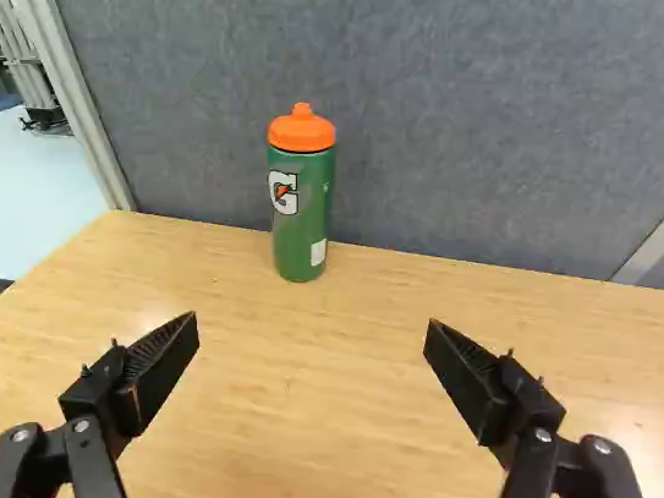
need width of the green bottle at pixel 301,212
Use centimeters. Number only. 7
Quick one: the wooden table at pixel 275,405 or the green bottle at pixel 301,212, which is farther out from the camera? green bottle
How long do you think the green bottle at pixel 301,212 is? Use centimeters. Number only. 22
